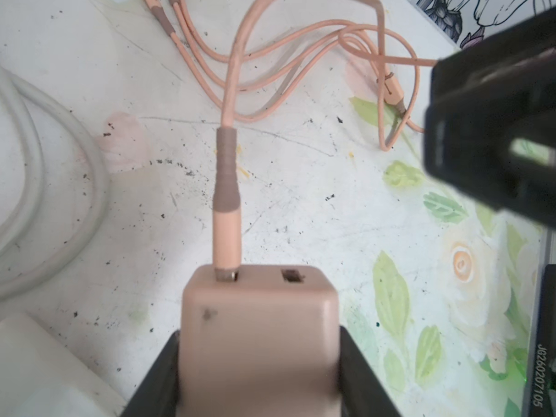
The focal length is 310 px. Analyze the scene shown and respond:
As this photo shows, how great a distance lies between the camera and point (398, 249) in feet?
0.789

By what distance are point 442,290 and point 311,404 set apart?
0.689 ft

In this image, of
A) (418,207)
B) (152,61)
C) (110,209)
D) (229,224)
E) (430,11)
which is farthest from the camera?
(430,11)

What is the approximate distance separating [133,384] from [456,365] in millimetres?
220

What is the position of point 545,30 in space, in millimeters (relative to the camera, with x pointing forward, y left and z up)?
(91, -78, 49)

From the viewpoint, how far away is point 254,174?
19.9cm

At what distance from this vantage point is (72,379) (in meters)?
0.122

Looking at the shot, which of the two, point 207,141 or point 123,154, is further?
point 207,141

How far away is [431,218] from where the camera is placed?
261 millimetres

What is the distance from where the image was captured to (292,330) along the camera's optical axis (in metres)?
0.079

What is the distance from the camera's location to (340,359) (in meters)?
0.085

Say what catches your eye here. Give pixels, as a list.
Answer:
- white cord (35, 142)

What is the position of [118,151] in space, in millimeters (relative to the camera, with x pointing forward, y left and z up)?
(166, 90, 30)

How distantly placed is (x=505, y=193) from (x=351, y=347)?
52 millimetres

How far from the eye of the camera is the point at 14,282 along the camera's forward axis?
0.137 meters

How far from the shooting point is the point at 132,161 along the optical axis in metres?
0.168

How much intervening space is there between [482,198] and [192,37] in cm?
19.1

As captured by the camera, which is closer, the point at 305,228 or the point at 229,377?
the point at 229,377
